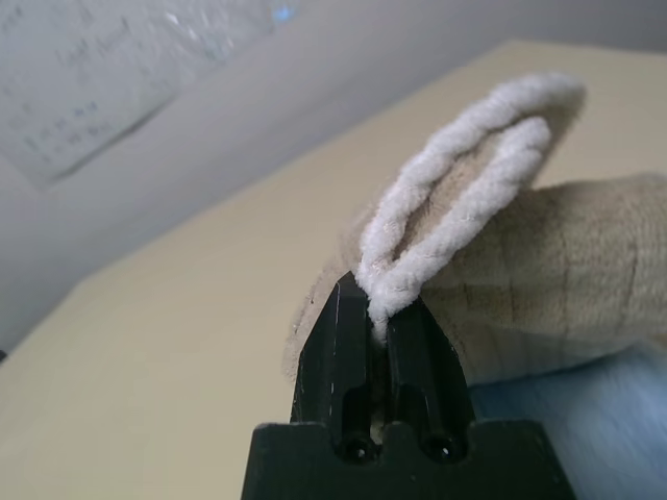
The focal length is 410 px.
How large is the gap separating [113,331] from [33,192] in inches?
29.48

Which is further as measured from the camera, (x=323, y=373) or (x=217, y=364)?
(x=217, y=364)

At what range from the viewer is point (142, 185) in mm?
1113

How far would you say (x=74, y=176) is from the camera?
1.089 m

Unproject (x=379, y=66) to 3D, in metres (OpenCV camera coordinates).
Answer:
(0.122, -0.455, 1.001)

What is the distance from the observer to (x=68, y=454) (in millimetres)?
400

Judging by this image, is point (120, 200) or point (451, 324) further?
point (120, 200)

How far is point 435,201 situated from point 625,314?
82 mm

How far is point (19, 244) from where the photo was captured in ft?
3.900

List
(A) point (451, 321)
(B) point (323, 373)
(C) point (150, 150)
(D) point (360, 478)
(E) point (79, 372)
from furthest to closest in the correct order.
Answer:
(C) point (150, 150), (E) point (79, 372), (A) point (451, 321), (B) point (323, 373), (D) point (360, 478)

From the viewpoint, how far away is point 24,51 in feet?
3.041

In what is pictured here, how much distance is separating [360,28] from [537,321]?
3.215 ft

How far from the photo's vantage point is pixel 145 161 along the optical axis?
42.62 inches

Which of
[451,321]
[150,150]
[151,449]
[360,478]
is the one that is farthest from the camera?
[150,150]

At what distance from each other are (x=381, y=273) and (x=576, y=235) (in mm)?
66

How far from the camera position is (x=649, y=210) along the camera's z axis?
124mm

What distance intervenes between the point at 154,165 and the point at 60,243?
1.313 ft

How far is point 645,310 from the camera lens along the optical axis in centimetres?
13.3

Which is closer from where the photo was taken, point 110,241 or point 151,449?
point 151,449

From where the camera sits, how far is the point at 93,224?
1166 millimetres

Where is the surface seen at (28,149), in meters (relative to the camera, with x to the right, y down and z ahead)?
(-0.776, -0.263, 1.041)

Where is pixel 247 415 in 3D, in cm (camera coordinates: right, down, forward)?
(-6.5, 12.9, 32.2)

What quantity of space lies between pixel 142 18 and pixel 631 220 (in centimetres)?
108.8
